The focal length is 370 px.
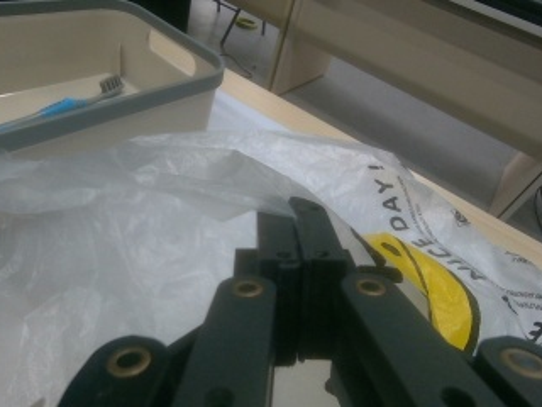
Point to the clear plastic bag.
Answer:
(151, 211)

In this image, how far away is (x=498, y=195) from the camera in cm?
167.5

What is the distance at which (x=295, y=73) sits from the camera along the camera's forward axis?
1.96m

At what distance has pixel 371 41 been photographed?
1503 millimetres

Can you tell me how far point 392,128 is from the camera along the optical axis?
2015 millimetres

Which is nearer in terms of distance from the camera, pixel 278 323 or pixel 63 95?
pixel 278 323

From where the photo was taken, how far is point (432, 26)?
136.1 cm

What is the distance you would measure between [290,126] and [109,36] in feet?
0.80

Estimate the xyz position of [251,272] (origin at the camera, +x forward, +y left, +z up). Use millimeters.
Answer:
(83, 4, -15)

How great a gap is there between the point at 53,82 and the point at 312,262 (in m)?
0.44

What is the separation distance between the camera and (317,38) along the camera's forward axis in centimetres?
162.0

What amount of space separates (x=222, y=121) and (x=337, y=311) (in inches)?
15.18

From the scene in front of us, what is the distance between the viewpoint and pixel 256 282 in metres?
0.07

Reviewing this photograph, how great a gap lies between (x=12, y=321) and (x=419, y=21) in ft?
5.07

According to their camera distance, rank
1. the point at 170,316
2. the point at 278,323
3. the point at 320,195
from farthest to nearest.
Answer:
1. the point at 320,195
2. the point at 170,316
3. the point at 278,323

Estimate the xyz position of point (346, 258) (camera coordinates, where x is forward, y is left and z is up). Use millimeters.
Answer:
(80, -16, -12)

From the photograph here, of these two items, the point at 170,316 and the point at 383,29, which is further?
the point at 383,29

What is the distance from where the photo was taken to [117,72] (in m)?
0.45
